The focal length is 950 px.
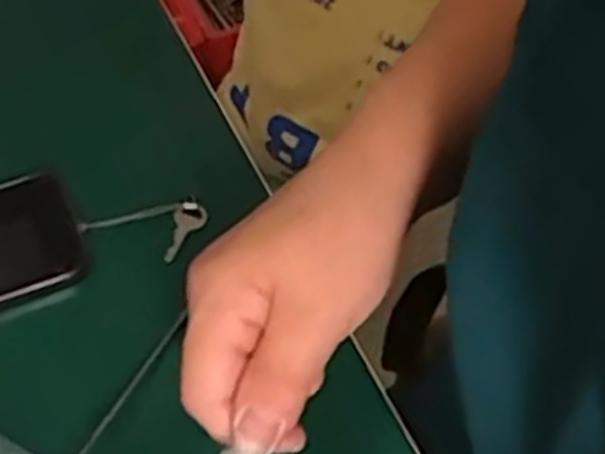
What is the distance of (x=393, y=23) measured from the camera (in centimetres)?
119.5

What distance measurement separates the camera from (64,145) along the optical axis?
2.130 feet

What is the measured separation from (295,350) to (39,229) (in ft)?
0.820

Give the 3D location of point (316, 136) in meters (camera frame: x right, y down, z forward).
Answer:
(0.019, -0.125, 1.329)

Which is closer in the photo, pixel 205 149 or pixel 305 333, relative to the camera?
pixel 305 333

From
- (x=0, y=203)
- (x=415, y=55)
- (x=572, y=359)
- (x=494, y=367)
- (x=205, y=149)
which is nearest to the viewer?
(x=572, y=359)

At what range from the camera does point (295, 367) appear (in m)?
0.340

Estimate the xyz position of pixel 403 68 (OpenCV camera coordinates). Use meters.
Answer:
(0.040, -0.063, 0.390)

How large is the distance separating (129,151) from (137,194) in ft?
0.144

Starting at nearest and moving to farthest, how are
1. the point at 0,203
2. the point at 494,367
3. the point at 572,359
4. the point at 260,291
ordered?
the point at 572,359
the point at 494,367
the point at 260,291
the point at 0,203

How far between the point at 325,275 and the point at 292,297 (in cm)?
1.4

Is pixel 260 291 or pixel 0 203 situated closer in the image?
pixel 260 291

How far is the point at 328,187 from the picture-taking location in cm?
35.0

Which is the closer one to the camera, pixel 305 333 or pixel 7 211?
pixel 305 333

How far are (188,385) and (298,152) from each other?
1018 mm

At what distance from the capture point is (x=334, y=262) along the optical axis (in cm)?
34.3

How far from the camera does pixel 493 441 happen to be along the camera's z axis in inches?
11.01

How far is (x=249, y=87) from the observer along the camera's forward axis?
4.448 ft

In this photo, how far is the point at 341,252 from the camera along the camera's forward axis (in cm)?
34.5

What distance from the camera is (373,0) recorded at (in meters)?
1.201

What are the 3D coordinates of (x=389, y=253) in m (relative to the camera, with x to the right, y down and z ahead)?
(0.031, 0.010, 0.352)

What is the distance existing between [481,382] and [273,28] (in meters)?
1.049

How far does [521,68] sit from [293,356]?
123 millimetres
